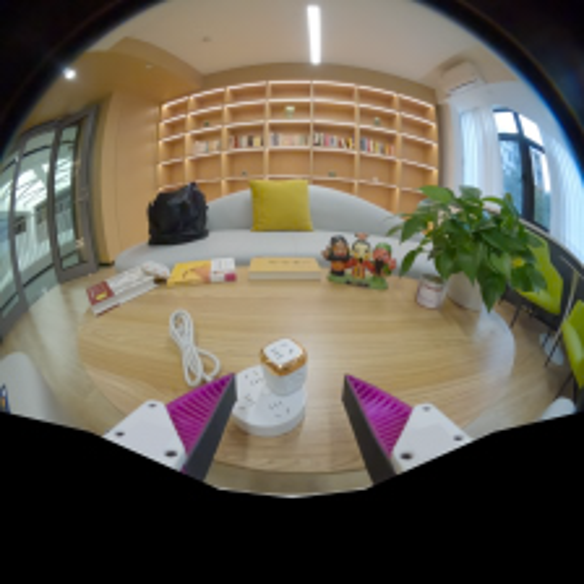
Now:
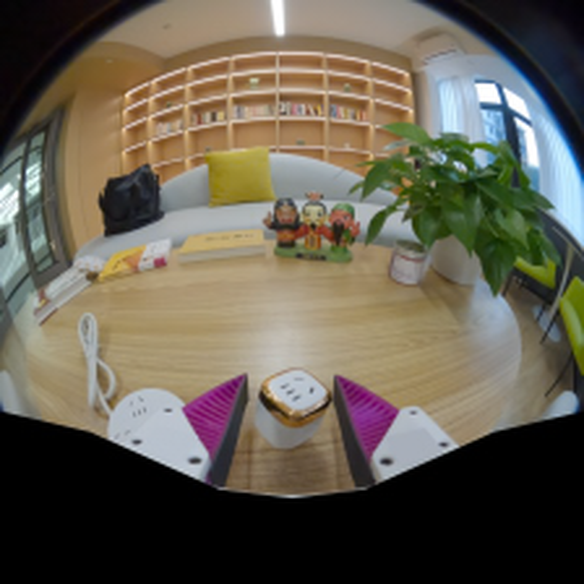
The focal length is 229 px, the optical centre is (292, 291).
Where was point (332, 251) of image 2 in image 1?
[373, 280]
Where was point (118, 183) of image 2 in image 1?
[169, 198]
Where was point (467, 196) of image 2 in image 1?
[475, 242]
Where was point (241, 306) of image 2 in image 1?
[311, 316]
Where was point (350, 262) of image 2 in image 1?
[387, 289]
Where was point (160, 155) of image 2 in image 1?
[195, 173]
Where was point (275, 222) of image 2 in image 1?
[331, 255]
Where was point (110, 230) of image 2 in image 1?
[155, 240]
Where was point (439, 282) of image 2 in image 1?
[452, 307]
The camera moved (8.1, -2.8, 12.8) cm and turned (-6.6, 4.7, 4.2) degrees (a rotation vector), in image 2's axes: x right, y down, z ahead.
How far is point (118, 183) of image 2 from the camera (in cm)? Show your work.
Same point in image 1: (169, 198)
Lens distortion: too large to triangulate
Estimated depth ≈ 77.1 cm
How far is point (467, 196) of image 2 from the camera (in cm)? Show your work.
Same point in image 1: (475, 242)
Lens distortion: too large to triangulate
Estimated depth ≈ 24.4 cm
